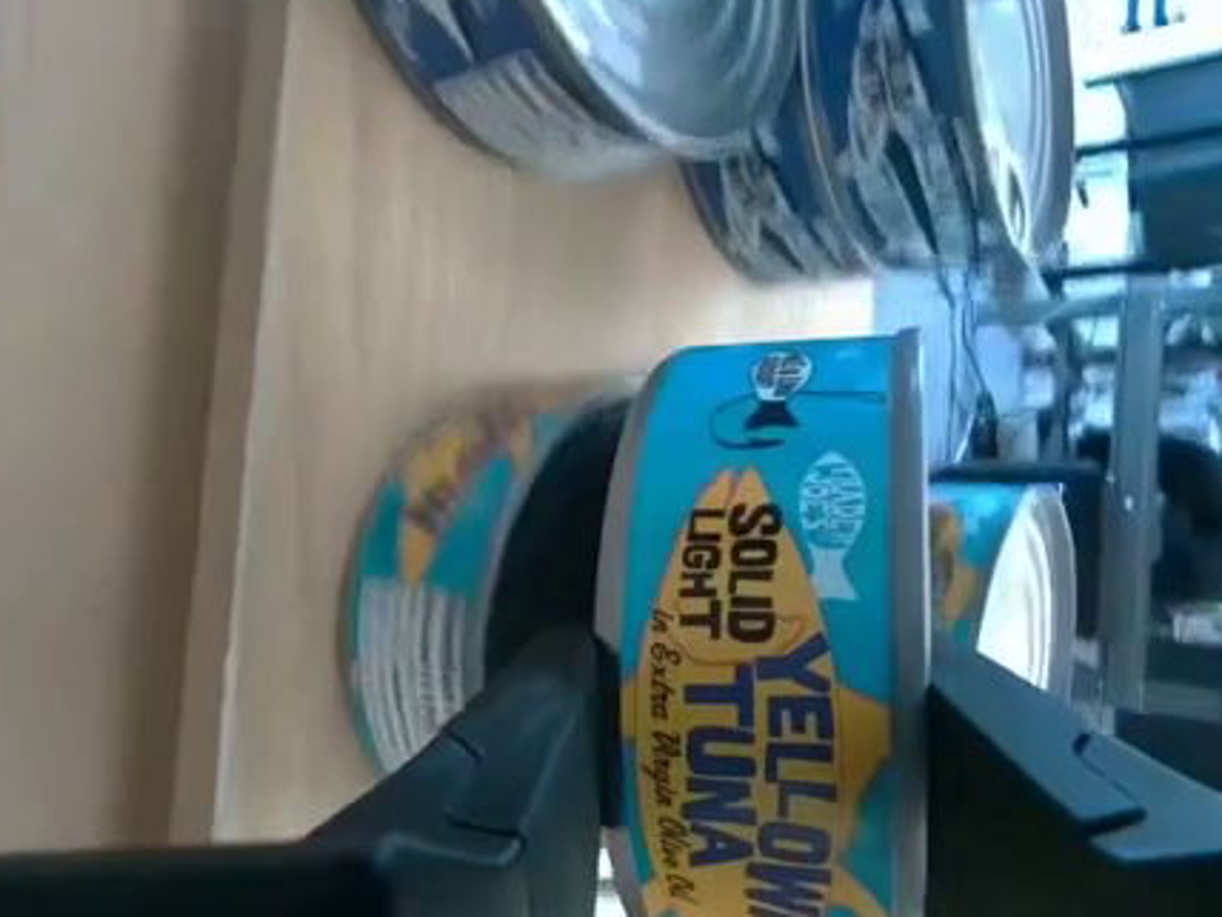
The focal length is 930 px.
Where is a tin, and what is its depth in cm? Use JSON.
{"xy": [769, 661], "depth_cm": 8.8}
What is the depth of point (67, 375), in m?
0.146
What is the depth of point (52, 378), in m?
0.145
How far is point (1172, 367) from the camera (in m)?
2.835
